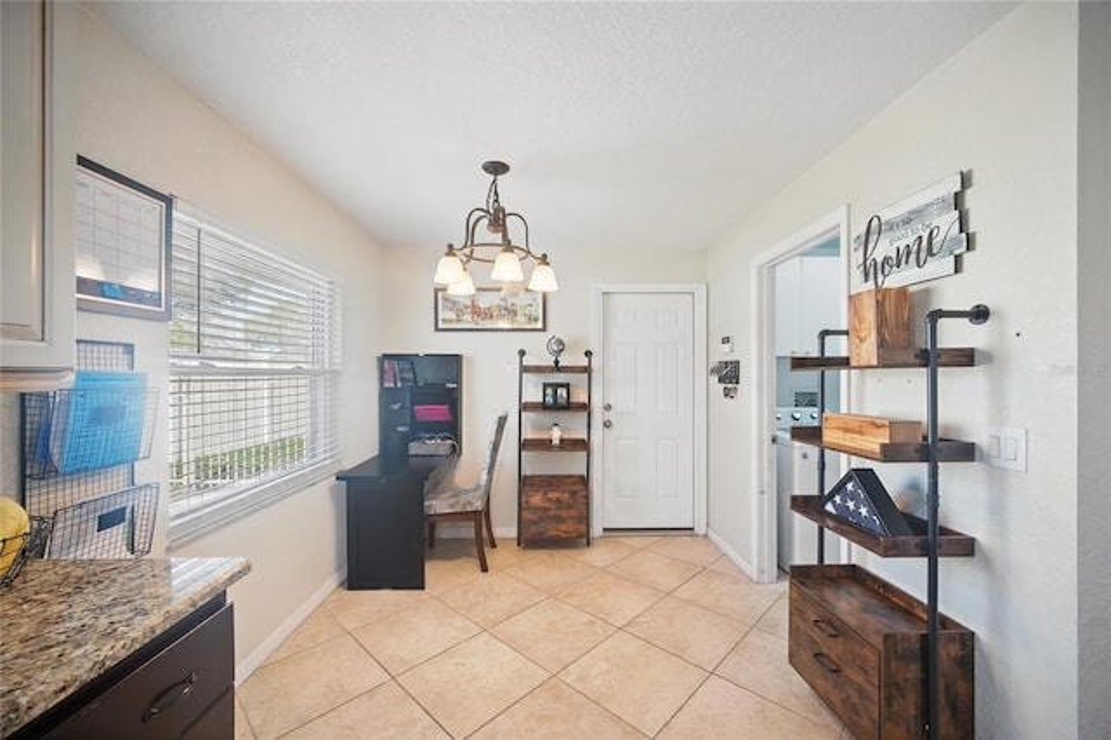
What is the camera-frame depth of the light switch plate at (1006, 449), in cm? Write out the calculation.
Opposite edges: (979, 446), (1027, 446)
Physical span across the view ≈ 13.9 cm
Span in pixels = 1027 − 979 = 48 px
Focal length ≈ 430 px
Distance from the camera = focal length × physical span ÷ span in pixels = 430 × 13.9 ÷ 48 = 124.5 cm
